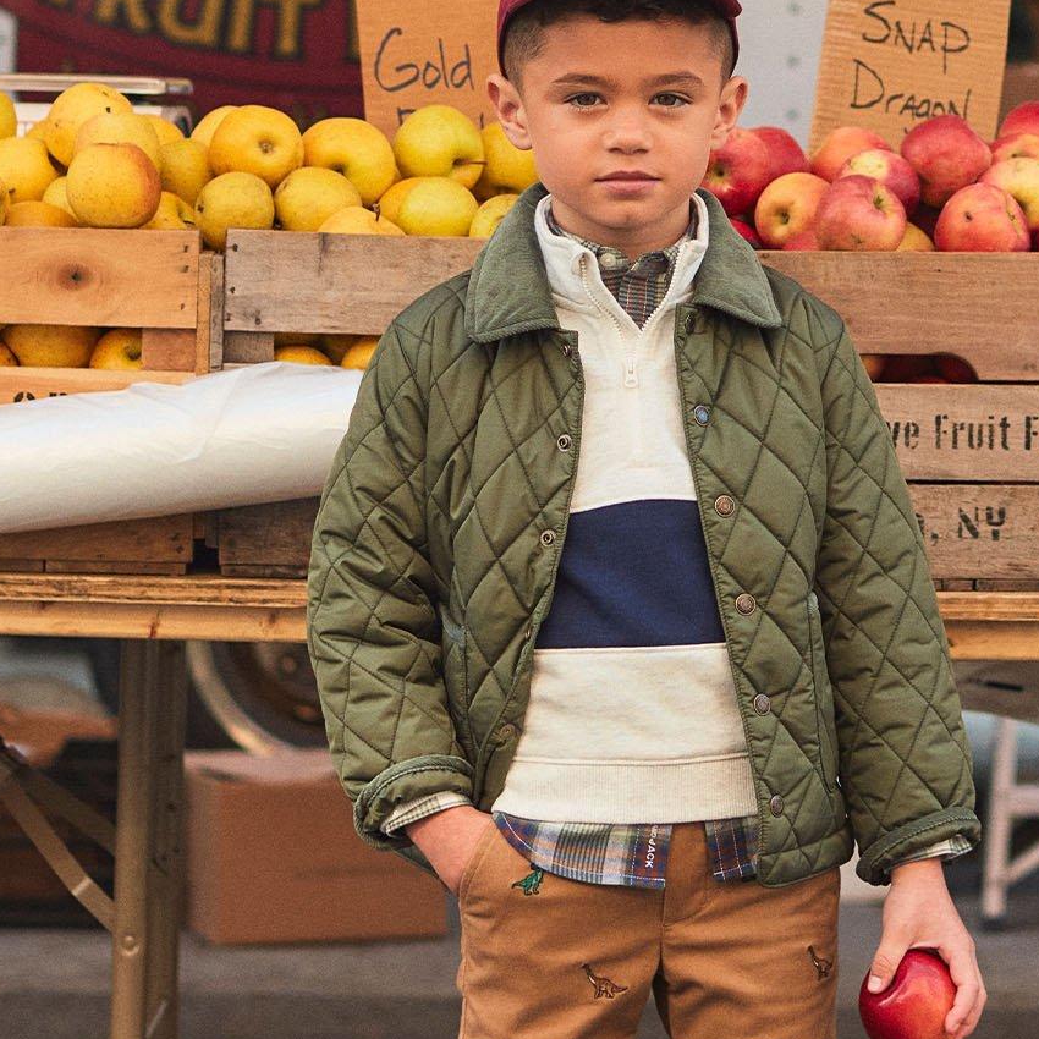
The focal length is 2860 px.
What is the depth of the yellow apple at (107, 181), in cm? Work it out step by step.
Endpoints: (65, 186), (160, 186)
True span ≈ 11.4 cm
Span in pixels = 160 - 65 = 95 px
Distance = focal length × true span / span in pixels = 2860 × 11.4 / 95 = 343.2 cm
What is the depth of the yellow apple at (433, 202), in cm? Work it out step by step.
Endpoints: (388, 214), (475, 214)
True span ≈ 10.7 cm
Span in pixels = 475 - 388 = 87 px
Distance = focal length × true span / span in pixels = 2860 × 10.7 / 87 = 351.7 cm
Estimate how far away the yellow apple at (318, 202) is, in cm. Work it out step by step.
Endpoints: (273, 197), (362, 197)
True span ≈ 11.0 cm
Span in pixels = 362 - 273 = 89 px
Distance = focal length × true span / span in pixels = 2860 × 11.0 / 89 = 353.5 cm
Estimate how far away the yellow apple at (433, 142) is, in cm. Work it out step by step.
Endpoints: (392, 146), (484, 146)
True span ≈ 11.7 cm
Span in pixels = 484 - 392 = 92 px
Distance = focal length × true span / span in pixels = 2860 × 11.7 / 92 = 363.7 cm
